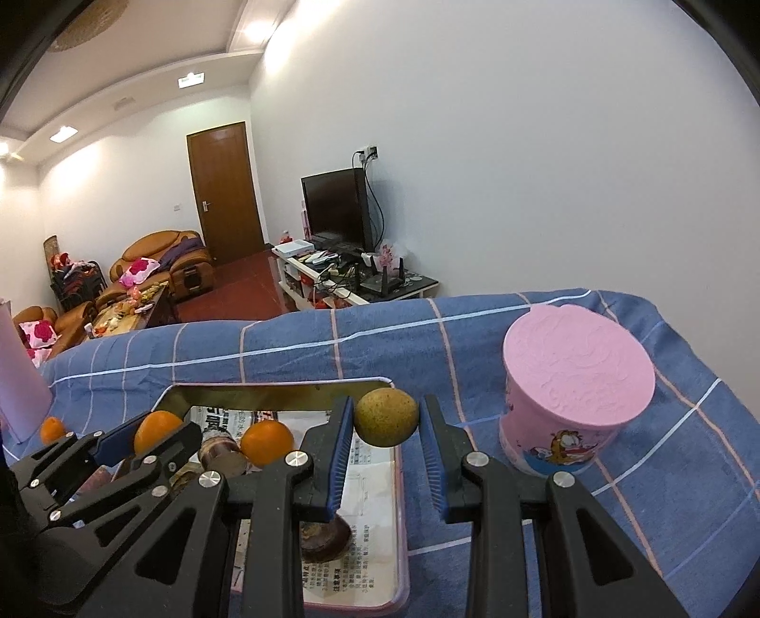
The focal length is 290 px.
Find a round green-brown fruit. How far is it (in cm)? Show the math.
Position in the image: (387, 417)
Edges: (386, 387), (386, 447)
Size in the image = 447 - 387 = 60 px
Real size ≈ 2.4 cm
Distance = focal length · real size / size in the image = 290 · 2.4 / 60 = 11.6 cm
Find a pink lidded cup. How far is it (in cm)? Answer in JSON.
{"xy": [576, 394], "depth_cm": 12.2}
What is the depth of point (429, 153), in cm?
106.1
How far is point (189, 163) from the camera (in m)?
2.872
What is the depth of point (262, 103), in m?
2.538
